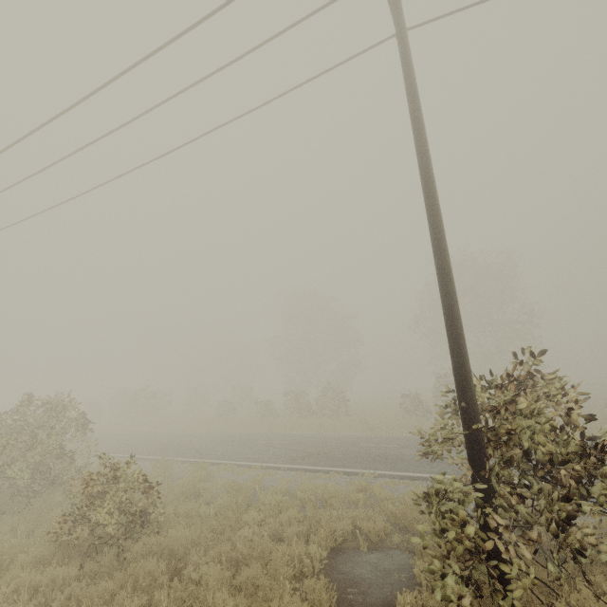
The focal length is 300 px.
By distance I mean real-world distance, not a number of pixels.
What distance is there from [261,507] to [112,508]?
3682 mm

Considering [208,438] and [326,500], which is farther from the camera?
[208,438]

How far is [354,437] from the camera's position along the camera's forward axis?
16625mm

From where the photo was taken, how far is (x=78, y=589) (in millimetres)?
5031

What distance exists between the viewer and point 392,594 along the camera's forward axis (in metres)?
5.27

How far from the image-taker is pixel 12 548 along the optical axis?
20.3 ft

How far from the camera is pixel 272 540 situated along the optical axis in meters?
7.23

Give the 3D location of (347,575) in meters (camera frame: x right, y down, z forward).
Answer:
(0.85, 5.23, 5.84)

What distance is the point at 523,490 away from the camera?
4.32m

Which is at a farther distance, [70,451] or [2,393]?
[2,393]

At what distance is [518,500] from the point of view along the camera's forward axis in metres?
4.20

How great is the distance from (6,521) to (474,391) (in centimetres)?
1196

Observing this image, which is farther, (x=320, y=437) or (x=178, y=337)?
(x=178, y=337)

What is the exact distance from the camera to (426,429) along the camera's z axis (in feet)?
62.6

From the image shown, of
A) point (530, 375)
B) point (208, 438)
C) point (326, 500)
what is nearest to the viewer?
point (530, 375)

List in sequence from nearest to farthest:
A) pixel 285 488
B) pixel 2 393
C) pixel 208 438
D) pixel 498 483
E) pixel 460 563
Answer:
pixel 460 563
pixel 498 483
pixel 285 488
pixel 208 438
pixel 2 393

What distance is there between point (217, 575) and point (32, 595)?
3304 millimetres

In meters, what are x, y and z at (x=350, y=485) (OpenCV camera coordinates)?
(1.56, 6.03, 10.07)

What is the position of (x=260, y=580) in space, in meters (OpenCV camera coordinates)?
(-0.66, 4.24, 4.64)

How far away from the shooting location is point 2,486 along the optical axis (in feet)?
29.9

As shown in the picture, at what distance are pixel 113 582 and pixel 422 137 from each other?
393 inches
